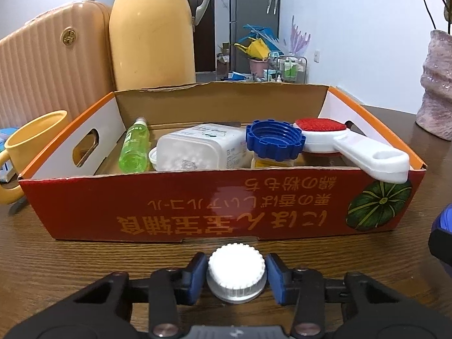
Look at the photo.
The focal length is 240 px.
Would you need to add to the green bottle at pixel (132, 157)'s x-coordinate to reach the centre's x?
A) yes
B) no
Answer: A)
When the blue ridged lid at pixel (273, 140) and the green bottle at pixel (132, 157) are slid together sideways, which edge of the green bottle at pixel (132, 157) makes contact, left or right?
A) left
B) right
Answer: B)
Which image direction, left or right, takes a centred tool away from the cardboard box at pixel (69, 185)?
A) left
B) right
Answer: B)
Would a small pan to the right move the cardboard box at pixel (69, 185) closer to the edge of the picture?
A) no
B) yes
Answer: B)
